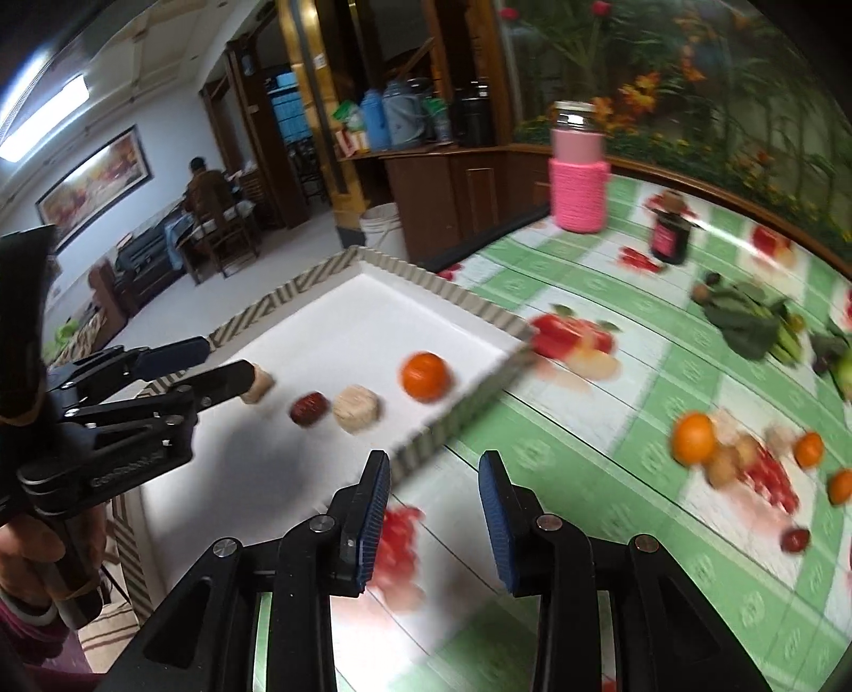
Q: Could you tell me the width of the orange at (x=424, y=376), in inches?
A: Something like 1.3 inches.
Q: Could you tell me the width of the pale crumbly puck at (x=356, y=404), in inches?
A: Something like 1.2 inches.
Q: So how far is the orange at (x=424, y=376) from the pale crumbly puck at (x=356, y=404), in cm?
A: The distance is about 4.8 centimeters.
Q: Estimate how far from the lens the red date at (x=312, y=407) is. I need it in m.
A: It's 0.220 meters away.
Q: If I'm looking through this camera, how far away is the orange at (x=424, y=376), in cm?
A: That's 20.9 centimeters.
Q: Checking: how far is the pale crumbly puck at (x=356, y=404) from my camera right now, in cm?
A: It's about 21.0 centimeters away.
